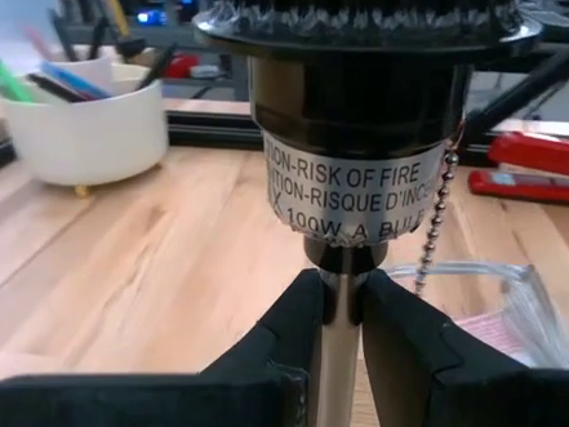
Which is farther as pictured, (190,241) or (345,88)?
(190,241)

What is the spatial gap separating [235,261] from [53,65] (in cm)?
23.7

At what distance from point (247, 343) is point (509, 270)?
0.985 feet

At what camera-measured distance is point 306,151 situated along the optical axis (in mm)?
74

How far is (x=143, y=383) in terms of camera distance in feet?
0.116

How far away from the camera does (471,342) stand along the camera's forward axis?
0.219 ft

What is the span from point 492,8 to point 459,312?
0.253 metres

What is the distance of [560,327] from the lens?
0.858 feet

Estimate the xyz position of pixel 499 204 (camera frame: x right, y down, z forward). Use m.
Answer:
(0.204, -0.008, 0.383)

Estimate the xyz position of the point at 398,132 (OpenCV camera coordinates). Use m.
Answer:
(0.019, -0.014, 0.069)

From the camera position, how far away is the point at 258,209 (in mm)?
386

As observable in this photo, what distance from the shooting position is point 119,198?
15.99 inches

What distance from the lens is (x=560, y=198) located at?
1.251ft

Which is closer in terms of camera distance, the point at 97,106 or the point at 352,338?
the point at 352,338

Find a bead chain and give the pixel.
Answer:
[444, 207]

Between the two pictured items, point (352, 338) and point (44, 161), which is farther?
point (44, 161)

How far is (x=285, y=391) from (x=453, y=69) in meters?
0.056

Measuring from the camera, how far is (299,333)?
2.78 inches
